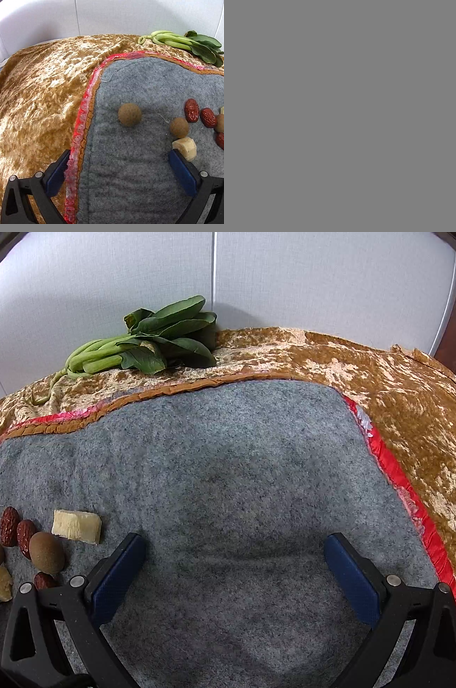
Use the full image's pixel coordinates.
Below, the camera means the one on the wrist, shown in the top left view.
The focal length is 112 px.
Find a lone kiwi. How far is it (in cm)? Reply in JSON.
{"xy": [130, 115], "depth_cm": 10.1}
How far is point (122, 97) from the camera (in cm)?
11.9
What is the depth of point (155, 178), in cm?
8.4
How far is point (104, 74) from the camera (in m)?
0.129
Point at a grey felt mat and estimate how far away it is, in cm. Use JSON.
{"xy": [144, 180], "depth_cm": 8.3}
